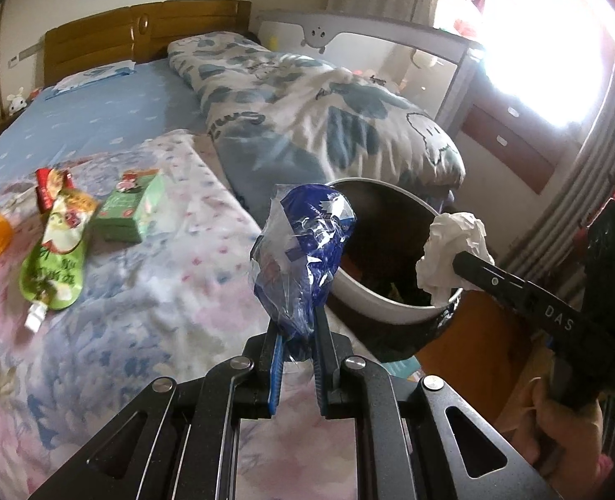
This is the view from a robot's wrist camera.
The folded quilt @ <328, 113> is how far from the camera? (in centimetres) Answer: 43.3 centimetres
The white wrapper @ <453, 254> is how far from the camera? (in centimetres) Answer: 15.3 centimetres
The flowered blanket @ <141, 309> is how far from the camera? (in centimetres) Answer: 16.7 centimetres
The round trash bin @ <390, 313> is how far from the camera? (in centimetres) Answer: 20.9 centimetres
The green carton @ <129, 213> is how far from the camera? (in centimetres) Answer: 19.0 centimetres
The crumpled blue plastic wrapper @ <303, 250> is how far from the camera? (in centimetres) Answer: 11.5 centimetres
